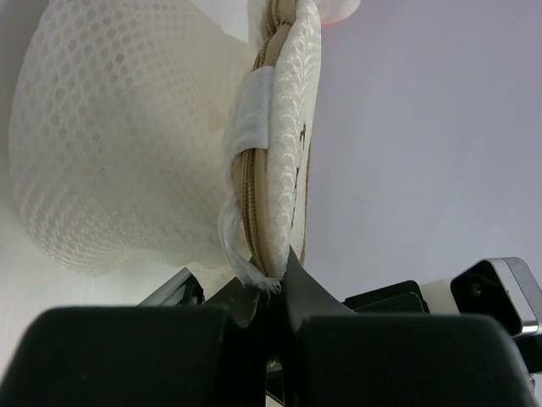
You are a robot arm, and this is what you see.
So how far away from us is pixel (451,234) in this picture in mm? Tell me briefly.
The z-distance from the camera to pixel (451,234) is 757 millimetres.
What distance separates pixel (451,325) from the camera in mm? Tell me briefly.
From the lens, pixel (451,325) is about 33 millimetres away.
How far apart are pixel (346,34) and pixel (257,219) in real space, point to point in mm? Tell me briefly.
As the crow flies, pixel (346,34) to pixel (257,219) is 730 millimetres.
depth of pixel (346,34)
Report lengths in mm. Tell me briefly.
From where the picture was taken, pixel (346,34) is about 714 millimetres away.
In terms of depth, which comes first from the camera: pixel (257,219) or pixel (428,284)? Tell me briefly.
Looking at pixel (257,219) and pixel (428,284), what sits nearer the lens is pixel (257,219).
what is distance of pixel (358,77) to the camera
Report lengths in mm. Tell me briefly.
Along the camera's viewing axis, pixel (358,77) is 727 millimetres out.
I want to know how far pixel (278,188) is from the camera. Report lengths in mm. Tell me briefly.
Seen from the camera, pixel (278,188) lies at a depth of 109 millimetres.
